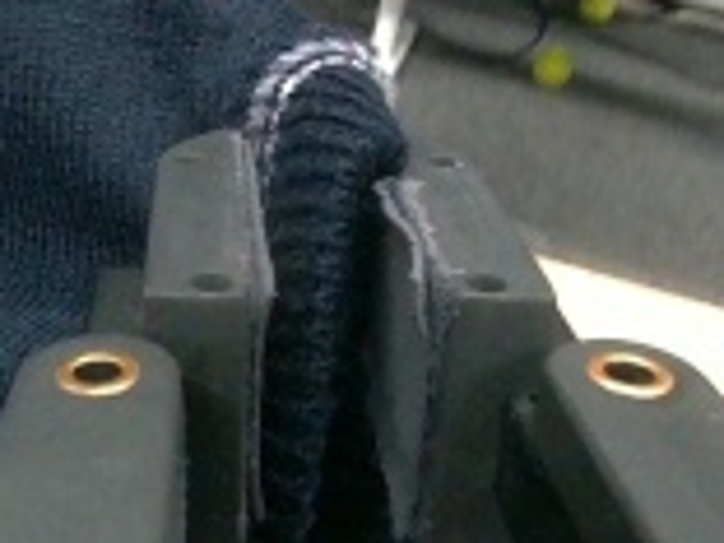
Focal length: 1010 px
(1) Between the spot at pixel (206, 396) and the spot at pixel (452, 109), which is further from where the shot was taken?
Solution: spot at pixel (452, 109)
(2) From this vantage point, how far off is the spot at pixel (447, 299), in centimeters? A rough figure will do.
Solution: 8
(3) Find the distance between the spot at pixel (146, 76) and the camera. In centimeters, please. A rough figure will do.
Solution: 15
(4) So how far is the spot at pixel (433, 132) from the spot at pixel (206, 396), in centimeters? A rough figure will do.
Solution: 153
